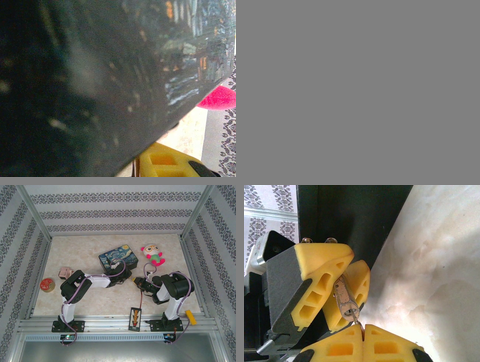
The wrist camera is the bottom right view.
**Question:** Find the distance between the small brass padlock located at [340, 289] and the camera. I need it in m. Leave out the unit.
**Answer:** 0.106

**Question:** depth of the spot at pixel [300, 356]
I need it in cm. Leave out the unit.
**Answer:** 5.8

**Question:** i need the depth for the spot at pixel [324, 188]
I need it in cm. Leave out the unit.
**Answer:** 11.0

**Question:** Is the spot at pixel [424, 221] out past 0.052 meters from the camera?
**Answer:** Yep.

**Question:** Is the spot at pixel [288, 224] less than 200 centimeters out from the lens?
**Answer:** Yep.

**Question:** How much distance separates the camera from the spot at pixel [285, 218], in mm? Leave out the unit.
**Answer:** 798

